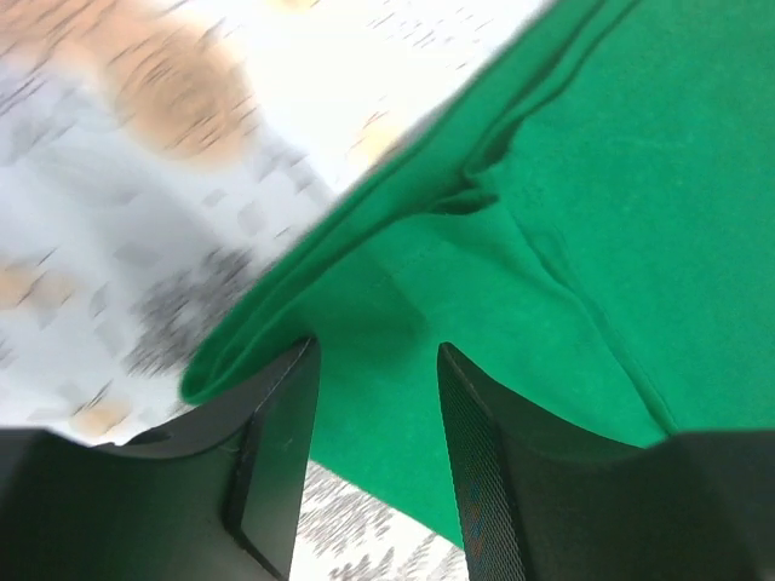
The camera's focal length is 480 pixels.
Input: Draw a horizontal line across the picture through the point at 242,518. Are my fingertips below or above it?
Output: above
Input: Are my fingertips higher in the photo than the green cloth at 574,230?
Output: no
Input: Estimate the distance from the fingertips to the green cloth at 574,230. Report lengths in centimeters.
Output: 7.7 centimetres
